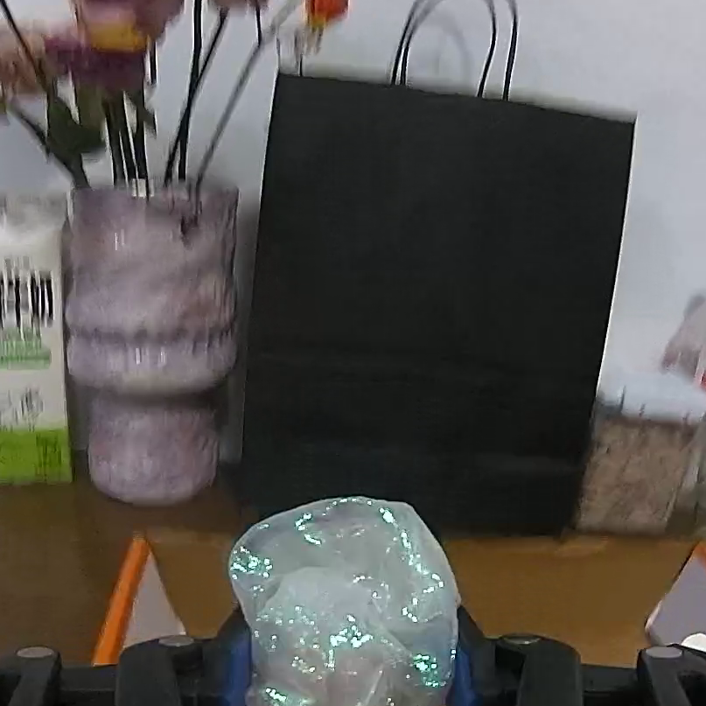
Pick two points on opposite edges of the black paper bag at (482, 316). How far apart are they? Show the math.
Actual span ≈ 25.4 cm
Edge pixels: (253, 291), (607, 330)
Apparent span = sqrt((607 - 253)^2 + (330 - 291)^2) = 356 px
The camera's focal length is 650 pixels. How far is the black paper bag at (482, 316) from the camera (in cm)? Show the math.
Depth = focal length * actual span / apparent span = 650 * 25.4 / 356 = 46.4 cm
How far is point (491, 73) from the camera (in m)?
0.477
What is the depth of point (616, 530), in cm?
52.4
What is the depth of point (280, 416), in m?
0.471
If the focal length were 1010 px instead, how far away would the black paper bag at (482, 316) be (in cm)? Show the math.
Depth = focal length * actual span / apparent span = 1010 * 25.4 / 356 = 72.1 cm
